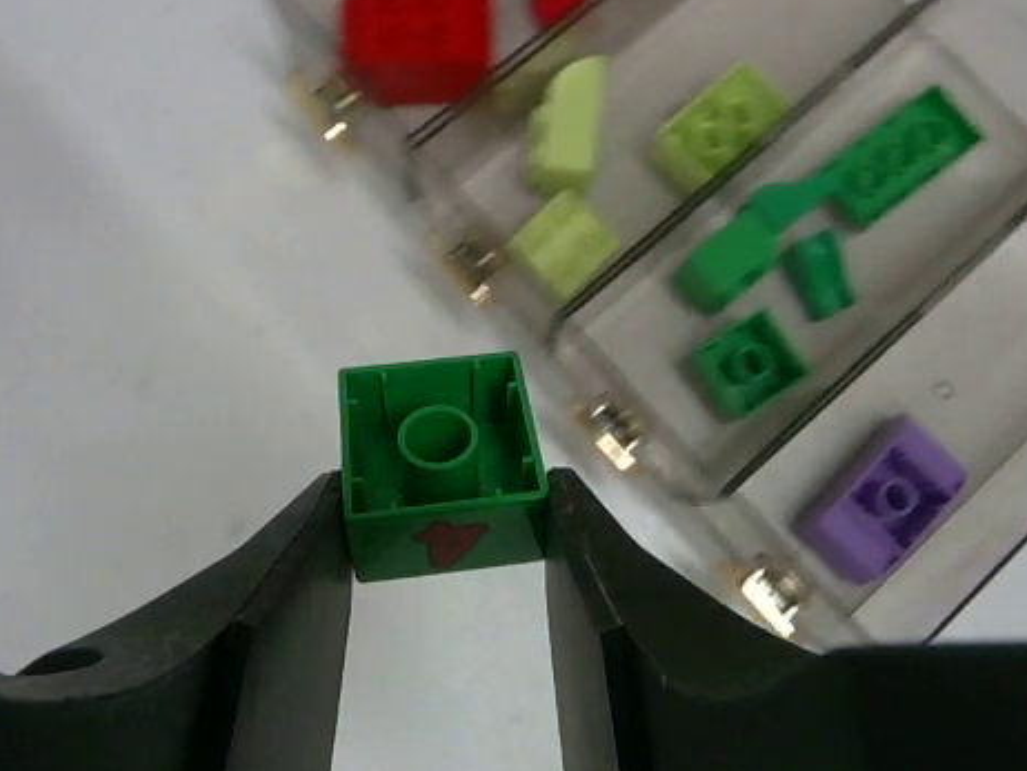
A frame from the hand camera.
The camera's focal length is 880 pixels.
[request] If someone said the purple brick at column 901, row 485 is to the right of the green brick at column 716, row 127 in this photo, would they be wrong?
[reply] no
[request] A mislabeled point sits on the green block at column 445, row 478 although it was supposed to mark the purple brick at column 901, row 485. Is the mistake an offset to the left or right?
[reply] left
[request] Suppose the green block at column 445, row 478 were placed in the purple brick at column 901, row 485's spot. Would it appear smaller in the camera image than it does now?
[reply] yes
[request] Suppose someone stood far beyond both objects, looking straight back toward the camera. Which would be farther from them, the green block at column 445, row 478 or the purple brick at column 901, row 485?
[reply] the green block
